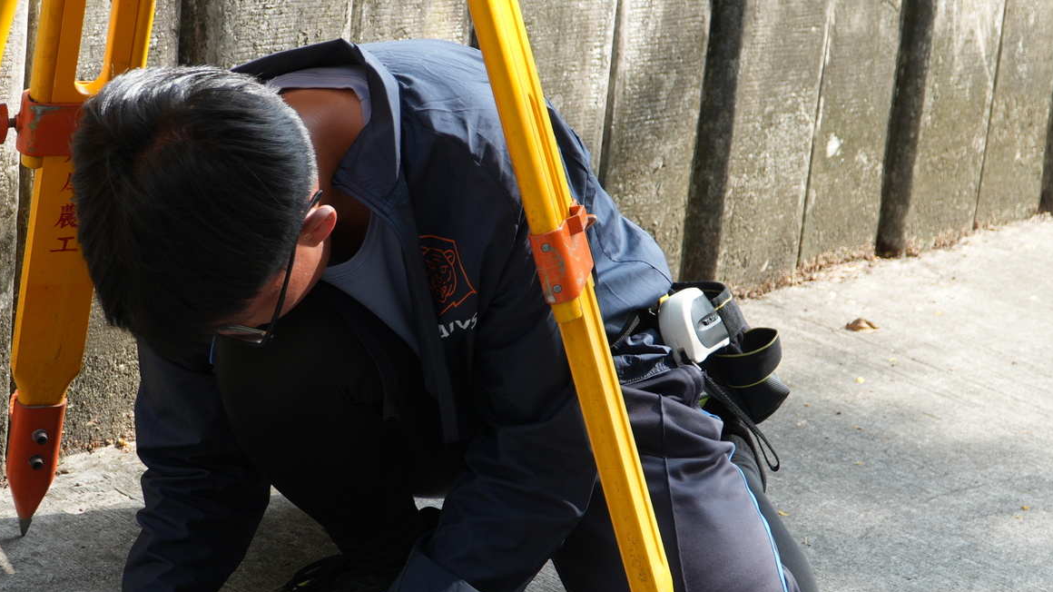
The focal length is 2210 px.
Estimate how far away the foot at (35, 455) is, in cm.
253.9
